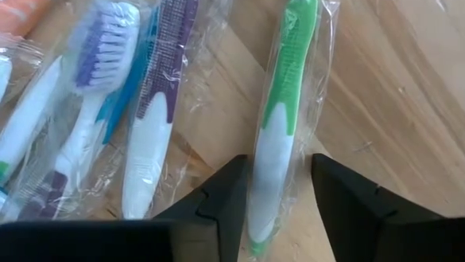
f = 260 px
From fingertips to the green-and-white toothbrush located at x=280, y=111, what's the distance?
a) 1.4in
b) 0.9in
a

